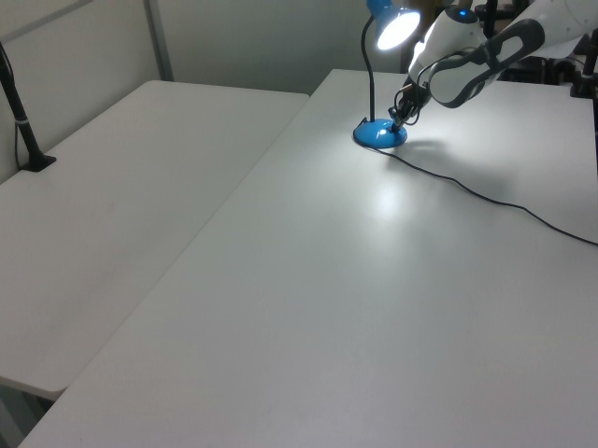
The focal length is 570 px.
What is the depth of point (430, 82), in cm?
118.6
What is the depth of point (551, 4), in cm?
100.1
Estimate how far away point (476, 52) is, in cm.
109.5
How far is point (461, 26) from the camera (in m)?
1.173
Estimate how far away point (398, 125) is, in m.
1.460
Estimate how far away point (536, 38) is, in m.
1.020
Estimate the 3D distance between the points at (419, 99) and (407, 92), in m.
0.031
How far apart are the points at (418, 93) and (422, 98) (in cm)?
1.9
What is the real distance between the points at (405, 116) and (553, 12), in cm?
46.6
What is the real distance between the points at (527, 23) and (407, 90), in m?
0.363
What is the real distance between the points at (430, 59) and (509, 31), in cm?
23.3
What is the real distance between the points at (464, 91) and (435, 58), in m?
0.141
